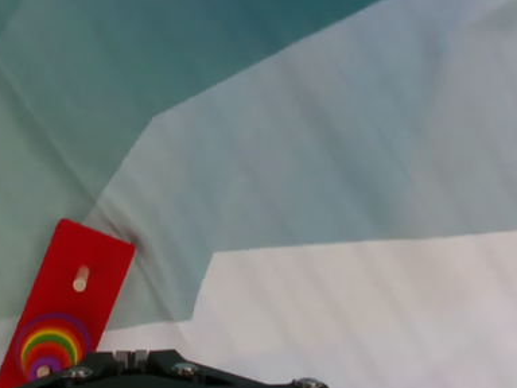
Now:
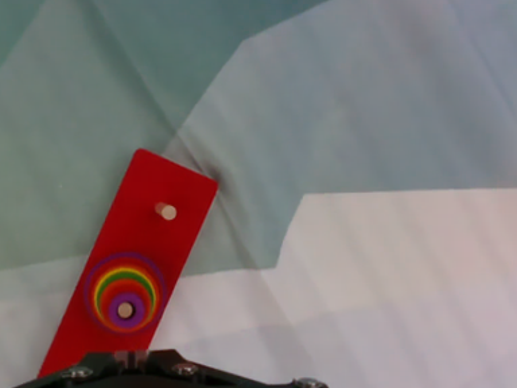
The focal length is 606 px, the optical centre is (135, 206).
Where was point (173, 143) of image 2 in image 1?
[93, 212]
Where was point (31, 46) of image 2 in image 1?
out of view
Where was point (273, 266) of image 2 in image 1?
[189, 317]
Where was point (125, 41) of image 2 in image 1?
[46, 120]
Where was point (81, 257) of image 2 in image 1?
[13, 319]
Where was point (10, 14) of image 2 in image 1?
out of view
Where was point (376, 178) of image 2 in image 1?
[278, 235]
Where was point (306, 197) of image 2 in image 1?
[216, 254]
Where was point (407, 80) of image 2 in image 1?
[302, 146]
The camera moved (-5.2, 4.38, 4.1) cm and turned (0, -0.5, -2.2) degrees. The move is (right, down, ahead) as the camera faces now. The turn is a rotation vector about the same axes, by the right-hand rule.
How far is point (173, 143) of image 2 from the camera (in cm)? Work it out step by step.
In image 1: (93, 212)
Lens distortion: small
Corrected for the turn = (93, 212) rotated by (0, 0.5, 2.2) degrees = (98, 210)
Shift in x = 98 - 173 = -75 px
Pixels from centre = 98 - 135 = -37 px
Depth = (focal length × move right - pixels from centre × move ahead) / shift = (606 × (-5.2) - (-37) × 4.1) / (-75) = (-3151.2 - (-151.7)) / (-75) = -2999.5 / (-75) = 40.0 cm
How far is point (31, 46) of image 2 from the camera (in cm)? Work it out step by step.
In image 1: out of view, so can't triangulate
Estimated depth ≈ 39.8 cm
